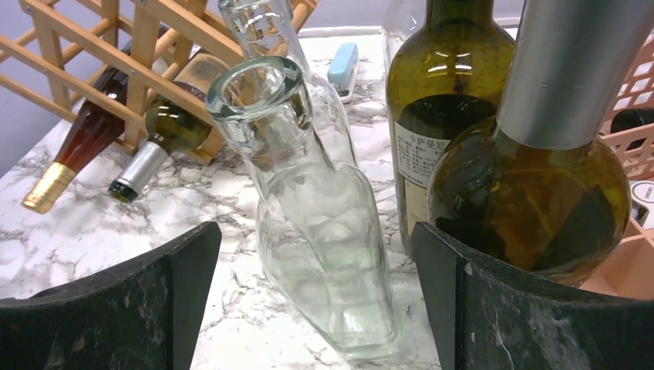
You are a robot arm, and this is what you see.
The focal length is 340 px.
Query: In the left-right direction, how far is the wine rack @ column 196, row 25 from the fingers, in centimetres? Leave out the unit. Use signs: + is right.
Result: -10.2
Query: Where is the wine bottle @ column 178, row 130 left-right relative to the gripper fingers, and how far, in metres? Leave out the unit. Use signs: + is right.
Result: -0.171
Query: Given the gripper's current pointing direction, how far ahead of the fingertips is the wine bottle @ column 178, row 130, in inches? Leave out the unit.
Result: 8.7
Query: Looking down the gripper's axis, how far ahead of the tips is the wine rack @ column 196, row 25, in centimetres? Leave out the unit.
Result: 19.3
